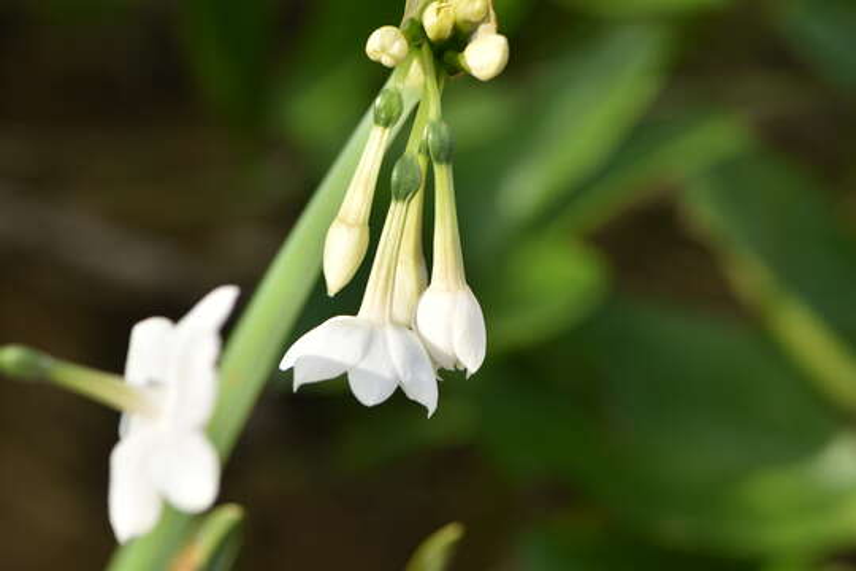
direct distance the white flower tube at pixel (371, 330)–the flower bud at pixel (343, 252):
1.1 cm.
the paperwhite narcissus flower at pixel (171, 422) to the white petal at pixel (132, 487) dist:
0.9 cm.
direct distance the point at (116, 392)–the point at (10, 364):
1.5 cm.
estimated depth of the flower bud at pixel (343, 252):
28.9 cm.
depth at the white petal at pixel (132, 487):
25.9 cm.
sensor-to-point at (160, 364) distance:
26.4 cm.
